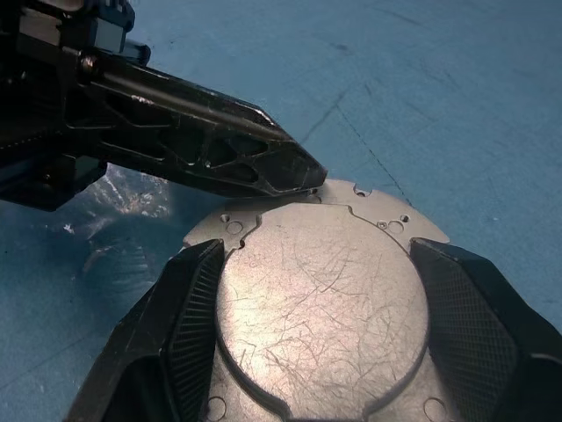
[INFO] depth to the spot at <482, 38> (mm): 250
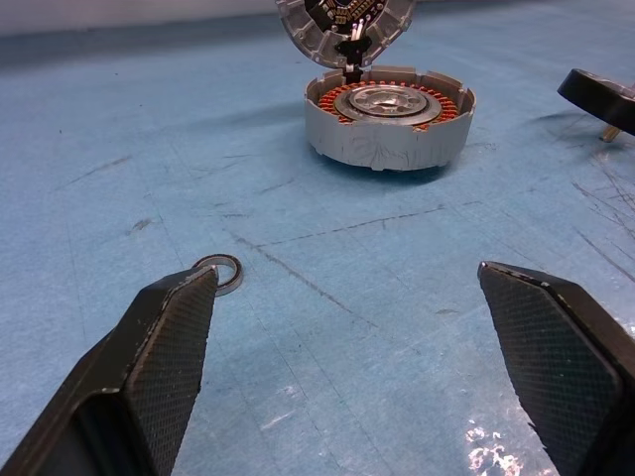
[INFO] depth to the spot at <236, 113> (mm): 270
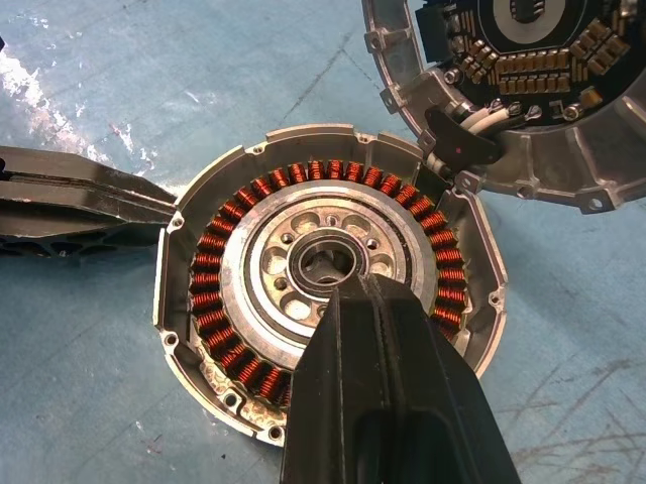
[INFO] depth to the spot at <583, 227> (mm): 158
